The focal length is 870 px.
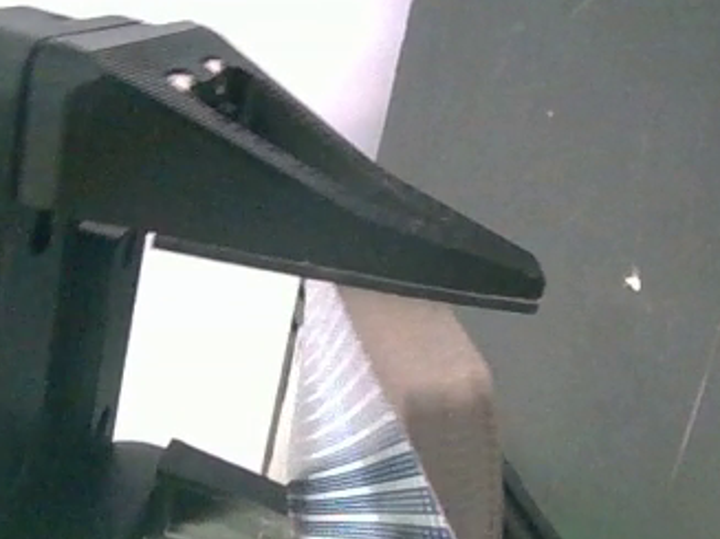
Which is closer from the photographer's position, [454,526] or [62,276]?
[454,526]

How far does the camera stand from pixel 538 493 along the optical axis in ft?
1.167

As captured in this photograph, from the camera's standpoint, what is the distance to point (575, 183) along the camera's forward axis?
1.118 feet

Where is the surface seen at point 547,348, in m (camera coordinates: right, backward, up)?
(0.078, -0.355, -0.033)

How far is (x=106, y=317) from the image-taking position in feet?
0.544

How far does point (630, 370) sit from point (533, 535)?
96 millimetres

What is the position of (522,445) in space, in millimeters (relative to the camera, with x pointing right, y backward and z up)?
(71, -368, -77)

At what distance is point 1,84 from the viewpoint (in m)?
0.109

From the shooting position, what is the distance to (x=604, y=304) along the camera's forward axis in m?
0.321

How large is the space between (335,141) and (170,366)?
0.528 m

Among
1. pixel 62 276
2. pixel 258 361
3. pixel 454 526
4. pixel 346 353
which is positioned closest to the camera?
pixel 454 526

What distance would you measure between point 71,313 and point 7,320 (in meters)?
0.037

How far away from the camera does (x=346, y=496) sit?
0.398ft

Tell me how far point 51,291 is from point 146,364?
53.2 centimetres

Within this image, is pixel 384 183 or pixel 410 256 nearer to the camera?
pixel 410 256

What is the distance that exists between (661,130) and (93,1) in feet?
1.158

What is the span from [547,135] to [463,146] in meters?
0.073

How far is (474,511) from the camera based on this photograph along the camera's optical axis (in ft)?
0.328

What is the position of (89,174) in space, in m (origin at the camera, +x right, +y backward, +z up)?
(-0.034, -0.112, 0.012)

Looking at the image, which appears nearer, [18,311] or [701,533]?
[18,311]

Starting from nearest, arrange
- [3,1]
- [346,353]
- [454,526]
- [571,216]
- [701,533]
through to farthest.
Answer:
[454,526]
[346,353]
[701,533]
[571,216]
[3,1]

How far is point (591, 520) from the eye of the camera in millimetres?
322

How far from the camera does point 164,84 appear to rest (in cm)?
11.8
